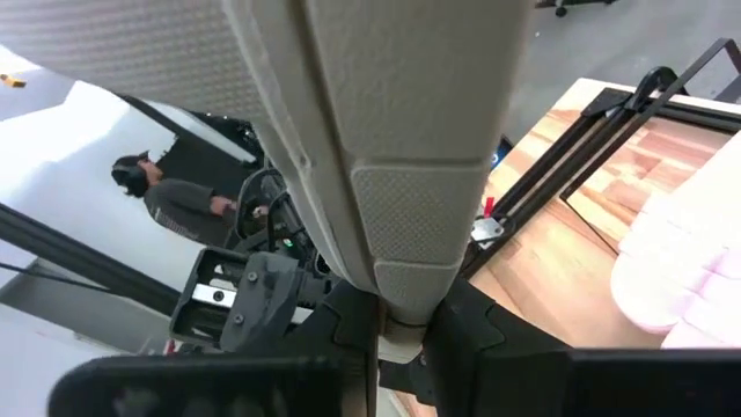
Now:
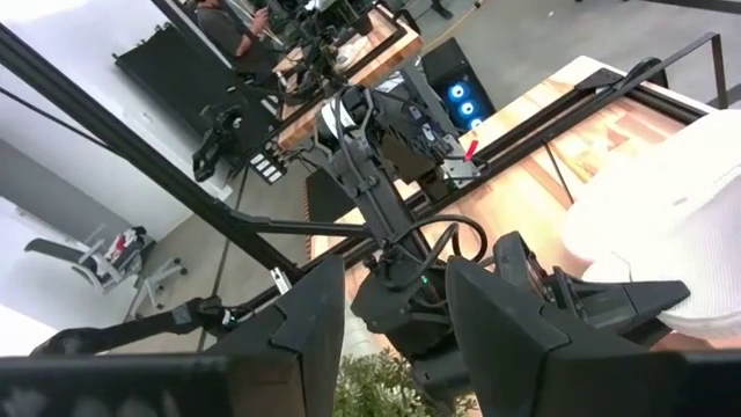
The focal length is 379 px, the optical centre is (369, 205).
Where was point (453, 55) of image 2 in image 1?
hidden
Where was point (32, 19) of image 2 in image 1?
[71, 158]
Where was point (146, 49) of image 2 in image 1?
[169, 159]
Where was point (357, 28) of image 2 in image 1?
hidden
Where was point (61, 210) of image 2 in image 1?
[114, 326]
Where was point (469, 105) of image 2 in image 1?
hidden
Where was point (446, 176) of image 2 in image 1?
[470, 240]
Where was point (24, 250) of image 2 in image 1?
hidden
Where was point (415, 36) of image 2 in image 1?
hidden
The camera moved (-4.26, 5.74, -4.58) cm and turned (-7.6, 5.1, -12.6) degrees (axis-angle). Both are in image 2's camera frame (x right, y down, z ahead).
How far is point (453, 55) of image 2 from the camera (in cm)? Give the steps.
Match in image 1: hidden, so can't triangulate
Depth ≈ 206.3 cm
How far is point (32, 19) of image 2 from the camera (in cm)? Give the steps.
Match in image 1: (71, 158)
Lens distortion: small
Without the rotation = (71, 158) rotated by (7.6, -5.1, 12.6) degrees = (25, 24)
Parallax in x = 25 − 32 = -7 px, too small to triangulate
Depth ≈ 328.7 cm
